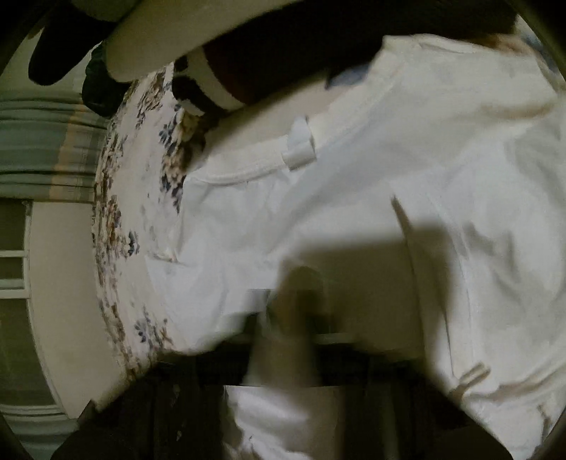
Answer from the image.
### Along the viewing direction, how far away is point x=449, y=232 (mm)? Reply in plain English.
The depth of point x=449, y=232 is 94 mm.

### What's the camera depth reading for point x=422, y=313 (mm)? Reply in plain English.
In camera coordinates, point x=422, y=313 has a depth of 104 mm.

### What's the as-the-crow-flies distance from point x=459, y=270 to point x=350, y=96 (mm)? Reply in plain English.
distance from point x=459, y=270 to point x=350, y=96 is roughly 133 mm

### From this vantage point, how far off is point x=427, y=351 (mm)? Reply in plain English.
From where the picture was taken, point x=427, y=351 is about 98 mm away.

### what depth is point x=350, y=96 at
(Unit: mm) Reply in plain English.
The image puts point x=350, y=96 at a depth of 124 mm.

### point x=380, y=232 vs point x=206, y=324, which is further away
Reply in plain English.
From the camera's viewpoint, the farther of point x=380, y=232 and point x=206, y=324 is point x=206, y=324.

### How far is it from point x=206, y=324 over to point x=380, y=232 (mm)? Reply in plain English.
Between point x=206, y=324 and point x=380, y=232, the distance is 202 mm.

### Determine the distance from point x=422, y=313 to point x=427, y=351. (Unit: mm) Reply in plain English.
Between point x=422, y=313 and point x=427, y=351, the distance is 26 mm.

